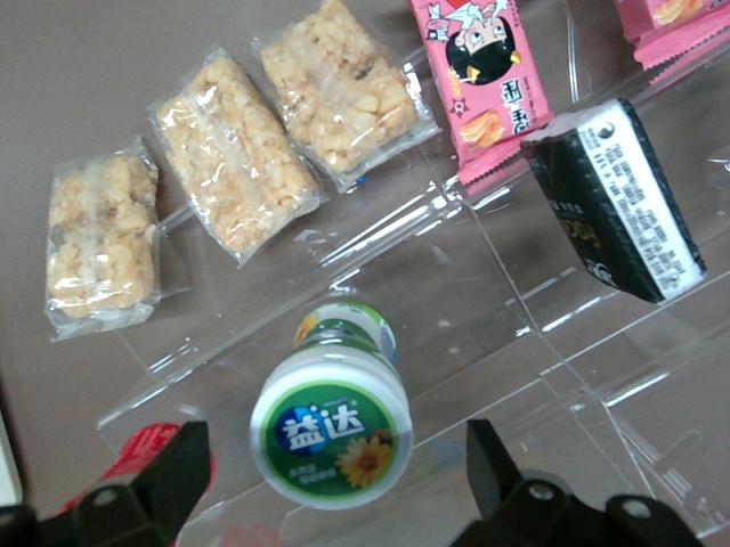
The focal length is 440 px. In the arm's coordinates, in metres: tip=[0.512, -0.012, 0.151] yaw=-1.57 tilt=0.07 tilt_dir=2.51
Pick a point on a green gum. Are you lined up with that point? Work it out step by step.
Green gum: pixel (332, 424)
Going straight down, the gripper lands at: (342, 425)
Gap right in the image ≈ -0.002 m
Gap up in the image ≈ 0.006 m
Image right, in the arm's axes = (cos(yaw), sin(yaw)) = (cos(-1.57), sin(-1.57)) = (0.001, -1.000)
Image up, in the arm's axes = (-sin(yaw), cos(yaw)) = (1.000, 0.001)
Move = gap right × image right + gap up × image up = -0.002 × (0.001, -1.000) + 0.006 × (1.000, 0.001) = (0.006, 0.002) m
Target = tip + move = (0.512, -0.012) + (0.006, 0.002) = (0.518, -0.010) m
Distance to move = √(0.006² + 0.002²) = 0.006 m
Lined up (within 0.02 m)? 0.006 < 0.02, so yes
